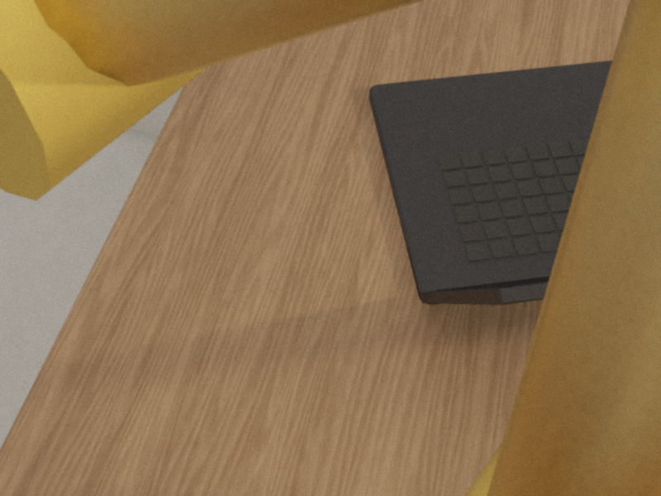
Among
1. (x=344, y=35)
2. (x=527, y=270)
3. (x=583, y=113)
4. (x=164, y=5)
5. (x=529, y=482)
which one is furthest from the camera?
(x=344, y=35)

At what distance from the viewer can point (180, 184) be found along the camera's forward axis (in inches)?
28.32

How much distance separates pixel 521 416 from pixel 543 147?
473 millimetres

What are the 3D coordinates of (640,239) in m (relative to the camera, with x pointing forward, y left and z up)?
(0.186, -0.067, 0.002)

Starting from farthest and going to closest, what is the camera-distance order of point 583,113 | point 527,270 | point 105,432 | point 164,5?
point 583,113
point 527,270
point 105,432
point 164,5

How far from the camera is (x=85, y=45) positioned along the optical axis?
10.01 inches

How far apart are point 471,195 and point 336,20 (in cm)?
50.0

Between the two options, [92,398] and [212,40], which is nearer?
[212,40]

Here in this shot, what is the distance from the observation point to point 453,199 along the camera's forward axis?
0.691 m

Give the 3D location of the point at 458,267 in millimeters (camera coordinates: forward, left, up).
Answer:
(651, -96, -15)

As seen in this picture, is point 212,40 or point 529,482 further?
point 529,482

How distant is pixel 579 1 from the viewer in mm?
868

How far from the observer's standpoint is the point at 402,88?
0.772 m

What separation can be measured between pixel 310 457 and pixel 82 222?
3.427ft

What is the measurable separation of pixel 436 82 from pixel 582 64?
0.138 meters

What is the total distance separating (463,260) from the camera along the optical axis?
65.4 cm

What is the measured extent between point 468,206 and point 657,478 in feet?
1.496

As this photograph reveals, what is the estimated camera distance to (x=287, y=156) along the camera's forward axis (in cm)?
73.8

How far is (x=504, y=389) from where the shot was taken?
1.970ft

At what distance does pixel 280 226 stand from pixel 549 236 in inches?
8.33

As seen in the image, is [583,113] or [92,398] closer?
[92,398]

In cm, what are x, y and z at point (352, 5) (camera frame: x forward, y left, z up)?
(19.8, -0.5, 5.6)

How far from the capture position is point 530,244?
66.2 centimetres
